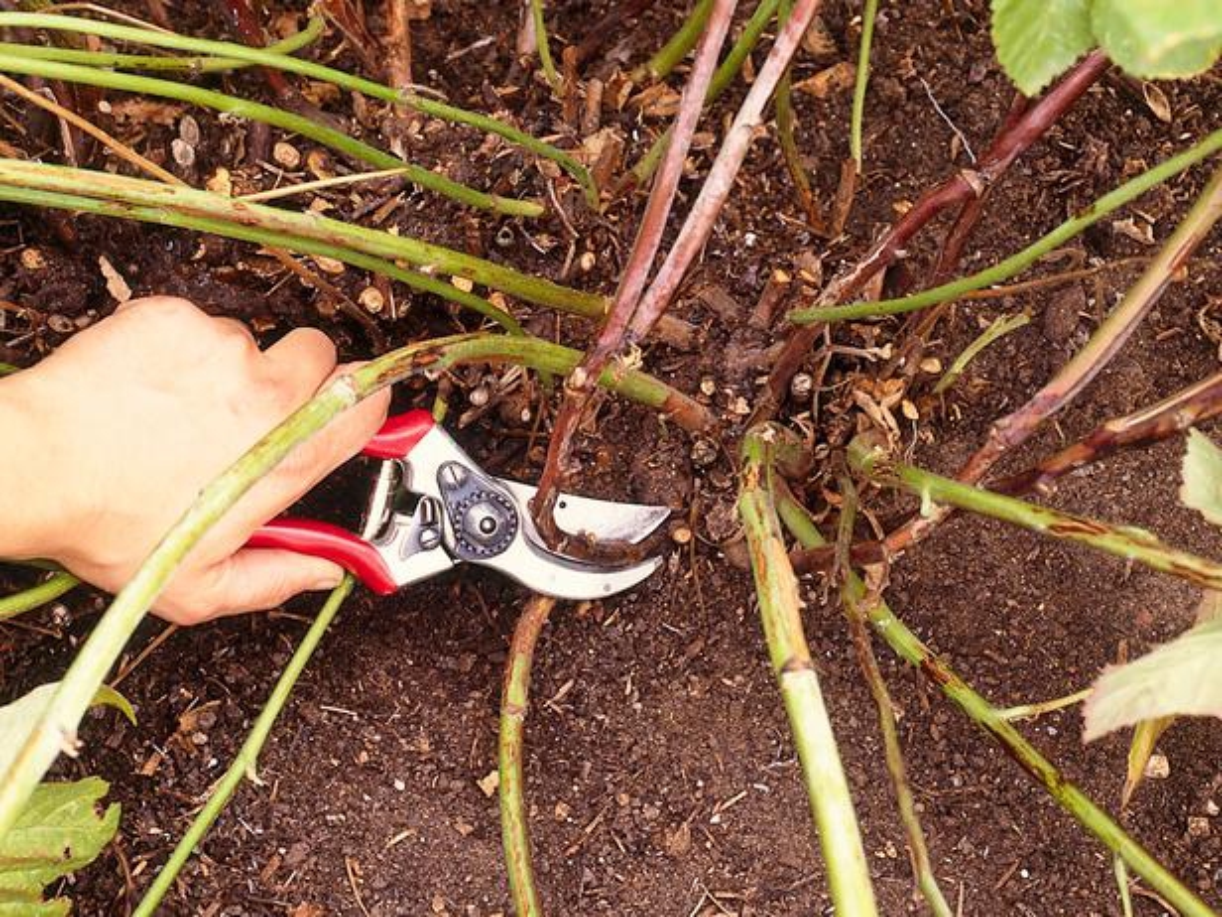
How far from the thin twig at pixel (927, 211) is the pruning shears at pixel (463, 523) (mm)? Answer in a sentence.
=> I'd say 209 millimetres.
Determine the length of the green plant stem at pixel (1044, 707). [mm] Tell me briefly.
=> 29 millimetres.
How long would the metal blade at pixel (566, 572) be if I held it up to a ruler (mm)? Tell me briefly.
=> around 67 millimetres
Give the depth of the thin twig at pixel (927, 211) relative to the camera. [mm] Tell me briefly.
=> 706 millimetres.
